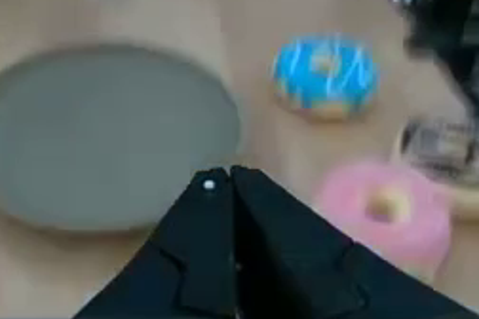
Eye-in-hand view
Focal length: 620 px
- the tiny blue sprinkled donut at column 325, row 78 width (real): 3 inches
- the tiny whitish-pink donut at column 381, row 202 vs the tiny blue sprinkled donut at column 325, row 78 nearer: the tiny whitish-pink donut
